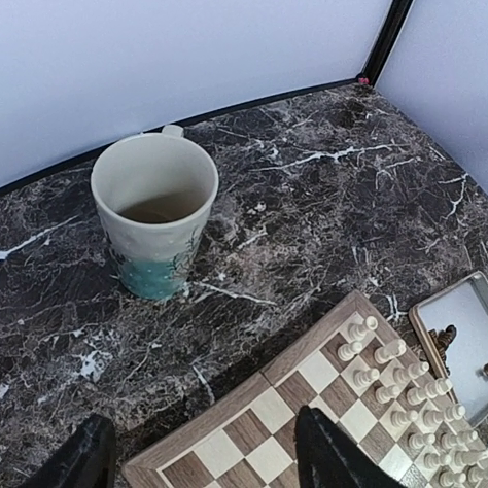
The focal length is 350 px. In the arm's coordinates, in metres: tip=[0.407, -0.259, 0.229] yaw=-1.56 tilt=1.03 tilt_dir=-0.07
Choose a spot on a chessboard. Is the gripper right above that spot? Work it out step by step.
Chessboard: pixel (238, 446)
Going straight down, the gripper lands at: (175, 447)
Gap right in the image ≈ 0.051 m
Gap up in the image ≈ -0.001 m
Image right, in the arm's axes = (cos(yaw), sin(yaw)) = (cos(-1.56), sin(-1.56)) = (0.011, -1.000)
Image up, in the arm's axes = (-sin(yaw), cos(yaw)) = (1.000, 0.011)
Move = gap right × image right + gap up × image up = 0.051 × (0.011, -1.000) + (-0.001) × (1.000, 0.011) = (0.000, -0.051) m
Target = tip + move = (0.407, -0.259) + (0.000, -0.051) = (0.407, -0.310) m
Distance to move = √(0.000² + (-0.051)²) = 0.051 m
Lined up (within 0.02 m)? 0.051 ≥ 0.02, so no
